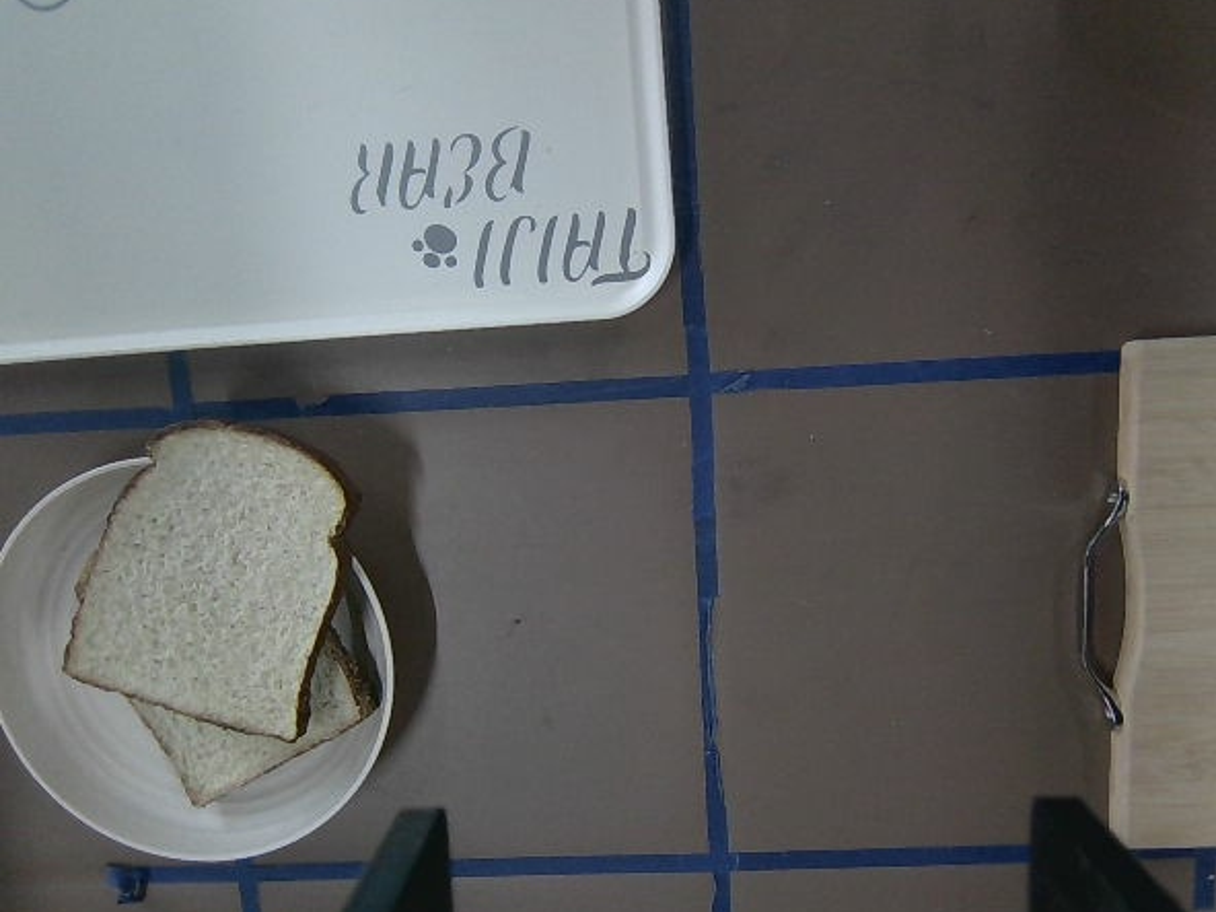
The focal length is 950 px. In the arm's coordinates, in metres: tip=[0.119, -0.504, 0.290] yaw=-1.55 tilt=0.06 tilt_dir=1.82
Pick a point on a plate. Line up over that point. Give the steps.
Plate: at (79, 738)
Spot straight below the gripper: (727, 536)
Gap right in the image ≈ -0.325 m
Gap up in the image ≈ -0.099 m
Image right, in the arm's axes = (cos(yaw), sin(yaw)) = (cos(-1.55), sin(-1.55)) = (0.021, -1.000)
Image up, in the arm's axes = (-sin(yaw), cos(yaw)) = (1.000, 0.021)
Move = gap right · image right + gap up · image up = -0.325 · (0.021, -1.000) + (-0.099) · (1.000, 0.021) = (-0.106, 0.323) m
Target = tip + move = (0.119, -0.504) + (-0.106, 0.323) = (0.013, -0.181) m
Distance to move = √((-0.106)² + 0.323²) = 0.340 m
Lined up to begin with (within 0.02 m)? 0.340 ≥ 0.02, so no
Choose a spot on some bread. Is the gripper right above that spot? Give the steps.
Bread: at (208, 593)
Spot straight below the gripper: (727, 536)
Gap right in the image ≈ -0.229 m
Gap up in the image ≈ -0.016 m
Image right, in the arm's axes = (cos(yaw), sin(yaw)) = (cos(-1.55), sin(-1.55)) = (0.021, -1.000)
Image up, in the arm's axes = (-sin(yaw), cos(yaw)) = (1.000, 0.021)
Move = gap right · image right + gap up · image up = -0.229 · (0.021, -1.000) + (-0.016) · (1.000, 0.021) = (-0.021, 0.229) m
Target = tip + move = (0.119, -0.504) + (-0.021, 0.229) = (0.098, -0.275) m
Distance to move = √((-0.021)² + 0.229²) = 0.230 m
Lined up (within 0.02 m)? 0.230 ≥ 0.02, so no
